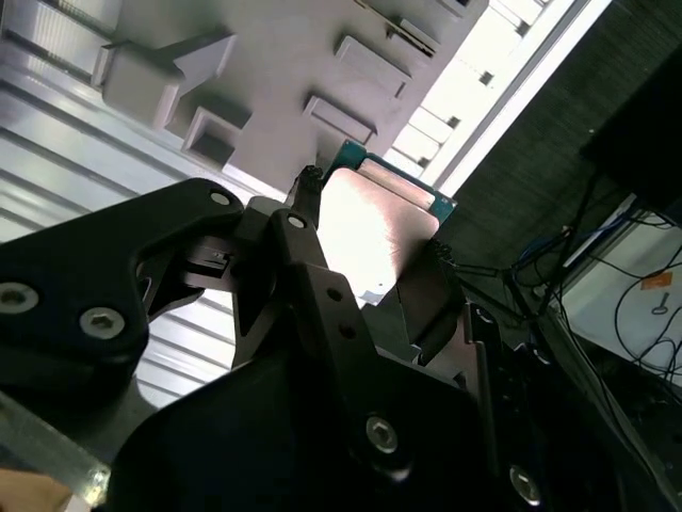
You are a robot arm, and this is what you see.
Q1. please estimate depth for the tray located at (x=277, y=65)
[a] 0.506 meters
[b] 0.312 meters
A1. [b]

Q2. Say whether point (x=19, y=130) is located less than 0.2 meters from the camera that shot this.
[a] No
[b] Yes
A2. [a]

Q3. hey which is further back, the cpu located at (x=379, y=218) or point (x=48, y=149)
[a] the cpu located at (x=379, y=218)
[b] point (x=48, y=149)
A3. [b]

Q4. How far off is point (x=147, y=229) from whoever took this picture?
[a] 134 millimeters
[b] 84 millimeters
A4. [b]

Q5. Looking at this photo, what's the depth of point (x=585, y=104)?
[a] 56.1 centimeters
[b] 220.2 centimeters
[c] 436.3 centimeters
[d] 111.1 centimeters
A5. [d]

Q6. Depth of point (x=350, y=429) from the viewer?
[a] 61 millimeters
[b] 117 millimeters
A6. [a]

